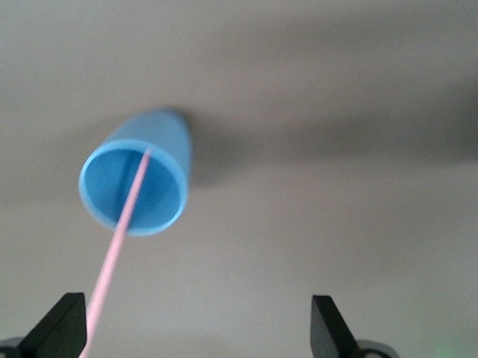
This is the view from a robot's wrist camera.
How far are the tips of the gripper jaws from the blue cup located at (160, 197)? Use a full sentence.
The gap from the gripper tips to the blue cup located at (160, 197) is around 6.8 in.
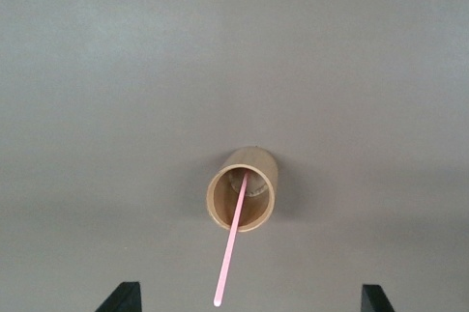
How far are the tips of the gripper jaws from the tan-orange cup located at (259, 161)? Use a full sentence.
The gap from the gripper tips to the tan-orange cup located at (259, 161) is around 12.0 in.
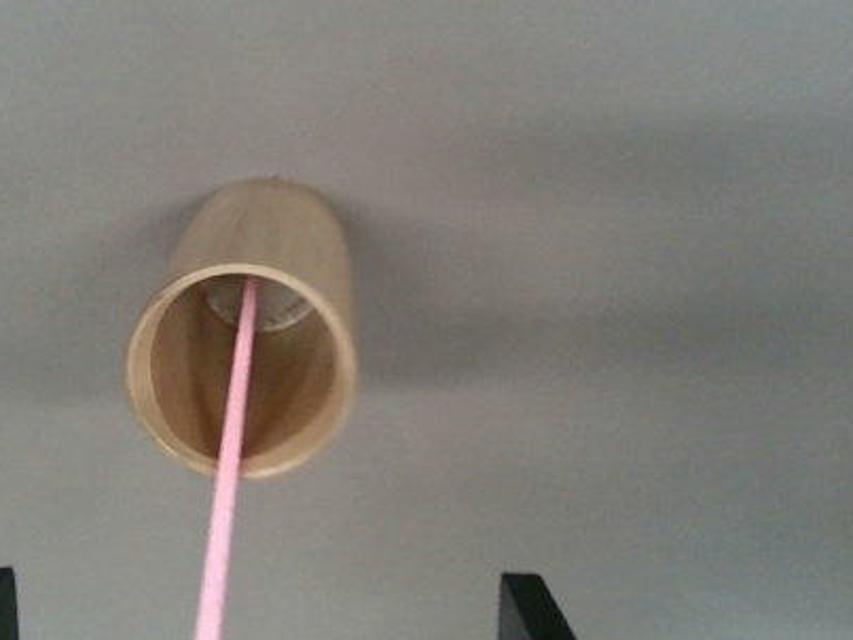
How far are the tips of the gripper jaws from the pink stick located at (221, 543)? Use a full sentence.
The gap from the gripper tips to the pink stick located at (221, 543) is around 4.2 in.
